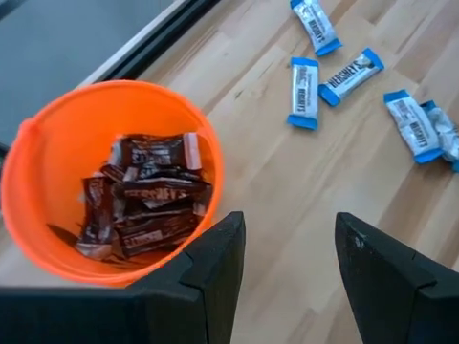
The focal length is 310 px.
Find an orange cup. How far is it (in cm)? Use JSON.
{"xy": [59, 151], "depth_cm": 24.8}
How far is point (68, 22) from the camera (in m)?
1.414
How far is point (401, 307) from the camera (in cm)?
6.5
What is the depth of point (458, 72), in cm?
39.8
